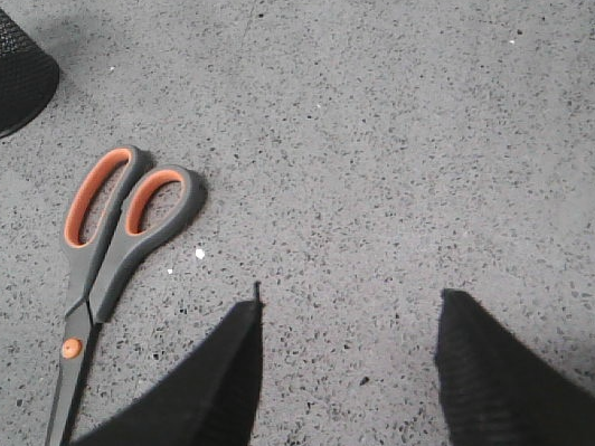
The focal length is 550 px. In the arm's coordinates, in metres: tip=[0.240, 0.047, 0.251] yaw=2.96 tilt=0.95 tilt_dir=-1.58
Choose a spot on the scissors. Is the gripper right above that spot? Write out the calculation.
Scissors: pixel (103, 261)
Going straight down, the gripper lands at: (436, 434)
Offset right in the picture ~ -0.166 m
Offset up in the picture ~ 0.096 m
Picture right, in the arm's axes = (cos(yaw), sin(yaw)) = (cos(2.96), sin(2.96)) = (-0.984, 0.181)
Picture up, in the arm's axes = (-sin(yaw), cos(yaw)) = (-0.181, -0.984)
Move = offset right * picture right + offset up * picture up = -0.166 * (-0.984, 0.181) + 0.096 * (-0.181, -0.984) = (0.146, -0.125) m
New position = tip + move = (0.240, 0.047) + (0.146, -0.125) = (0.386, -0.078) m
Length of the move = sqrt(0.146**2 + (-0.125)**2) = 0.192 m
Lined up (within 0.02 m)? 0.192 >= 0.02, so no
